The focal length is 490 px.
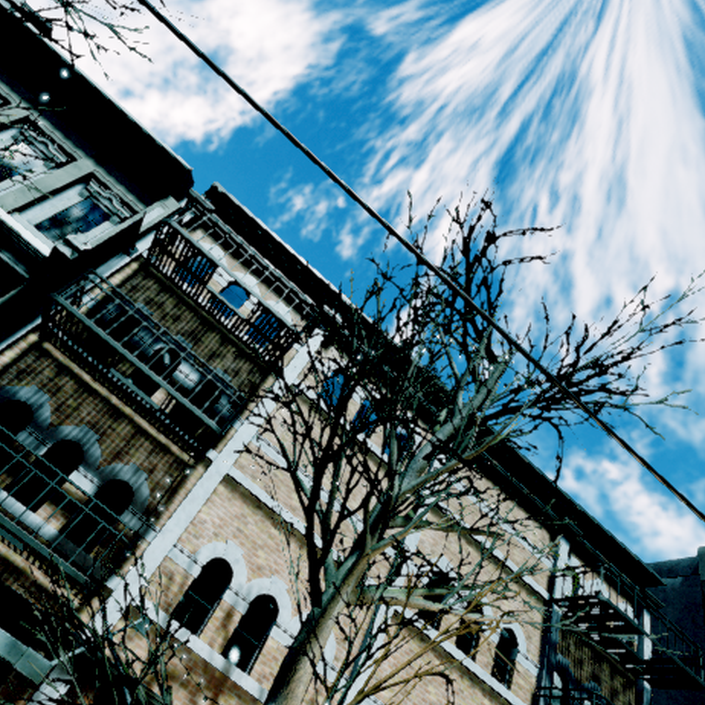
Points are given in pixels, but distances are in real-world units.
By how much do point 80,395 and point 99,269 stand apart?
2.55 meters

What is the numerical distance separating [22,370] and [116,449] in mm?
1945

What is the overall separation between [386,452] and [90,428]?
6.19m

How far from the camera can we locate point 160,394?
8.48 metres

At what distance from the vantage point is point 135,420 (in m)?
7.99

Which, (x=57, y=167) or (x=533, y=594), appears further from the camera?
(x=533, y=594)

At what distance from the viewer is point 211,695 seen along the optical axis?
672 cm

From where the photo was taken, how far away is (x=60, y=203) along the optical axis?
29.6 ft

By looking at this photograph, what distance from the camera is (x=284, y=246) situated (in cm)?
1159

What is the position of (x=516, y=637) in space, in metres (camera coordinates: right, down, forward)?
(3.40, 6.00, 10.37)

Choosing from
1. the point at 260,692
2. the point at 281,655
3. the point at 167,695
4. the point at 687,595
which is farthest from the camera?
the point at 687,595

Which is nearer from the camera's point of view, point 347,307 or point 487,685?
point 487,685

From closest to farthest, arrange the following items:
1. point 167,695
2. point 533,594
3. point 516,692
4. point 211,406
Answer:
point 167,695, point 211,406, point 516,692, point 533,594

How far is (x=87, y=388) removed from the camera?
7.79 m

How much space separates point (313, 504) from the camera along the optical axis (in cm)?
427

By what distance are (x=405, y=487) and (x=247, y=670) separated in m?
4.72

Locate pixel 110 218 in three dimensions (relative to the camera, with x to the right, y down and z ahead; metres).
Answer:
(-4.86, -2.65, 9.49)

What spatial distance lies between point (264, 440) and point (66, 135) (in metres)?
7.49

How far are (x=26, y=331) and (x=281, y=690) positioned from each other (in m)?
6.78

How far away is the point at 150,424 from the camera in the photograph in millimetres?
8094

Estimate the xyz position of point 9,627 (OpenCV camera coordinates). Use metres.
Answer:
(-4.44, 3.57, 5.82)

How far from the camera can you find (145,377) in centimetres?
865

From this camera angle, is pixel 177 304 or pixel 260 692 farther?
pixel 177 304
